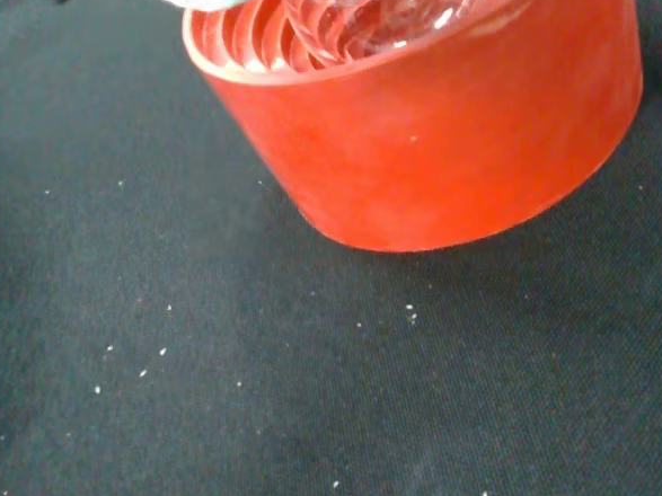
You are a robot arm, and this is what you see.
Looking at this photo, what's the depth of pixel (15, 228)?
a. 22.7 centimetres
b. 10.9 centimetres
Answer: a
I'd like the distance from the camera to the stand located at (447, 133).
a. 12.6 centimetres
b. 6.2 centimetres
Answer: a
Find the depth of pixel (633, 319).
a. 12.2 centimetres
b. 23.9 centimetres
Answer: a
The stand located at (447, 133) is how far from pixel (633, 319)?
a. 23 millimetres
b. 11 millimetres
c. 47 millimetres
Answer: c
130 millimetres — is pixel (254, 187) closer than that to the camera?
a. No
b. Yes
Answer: a
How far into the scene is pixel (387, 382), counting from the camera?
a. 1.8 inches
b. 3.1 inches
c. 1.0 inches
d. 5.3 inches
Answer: d
